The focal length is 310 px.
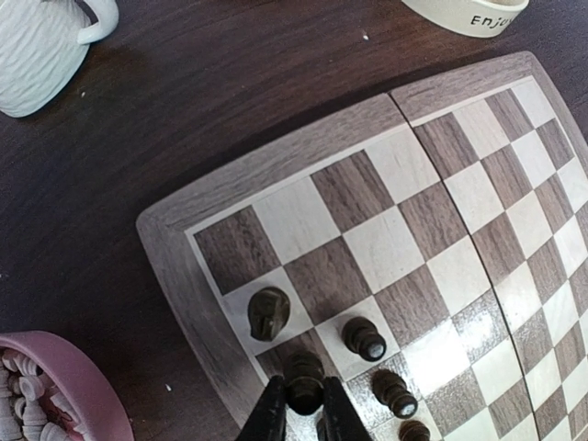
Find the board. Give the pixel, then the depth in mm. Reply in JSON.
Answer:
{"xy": [367, 211], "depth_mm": 139}

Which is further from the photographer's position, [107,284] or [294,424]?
[107,284]

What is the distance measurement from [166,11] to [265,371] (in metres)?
0.25

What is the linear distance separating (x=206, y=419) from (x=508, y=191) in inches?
8.31

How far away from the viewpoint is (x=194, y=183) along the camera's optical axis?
0.455ft

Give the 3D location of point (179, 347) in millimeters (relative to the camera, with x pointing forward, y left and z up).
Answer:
(151, 67, -64)

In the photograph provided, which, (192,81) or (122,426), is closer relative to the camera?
(122,426)

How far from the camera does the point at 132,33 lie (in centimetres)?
17.4

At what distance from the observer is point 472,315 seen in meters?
0.14

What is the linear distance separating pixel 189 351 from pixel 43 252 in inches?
4.67

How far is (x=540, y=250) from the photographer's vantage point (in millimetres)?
142

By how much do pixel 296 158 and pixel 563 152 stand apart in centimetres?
17.9

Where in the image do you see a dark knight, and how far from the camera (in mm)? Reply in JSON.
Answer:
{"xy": [267, 313], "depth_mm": 96}

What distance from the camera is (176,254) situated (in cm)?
13.3

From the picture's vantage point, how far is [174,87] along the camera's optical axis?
0.555ft

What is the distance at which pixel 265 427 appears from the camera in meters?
0.06

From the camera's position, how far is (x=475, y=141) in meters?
0.15

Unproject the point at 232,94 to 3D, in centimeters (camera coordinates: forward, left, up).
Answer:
(17.0, 4.1, 8.1)
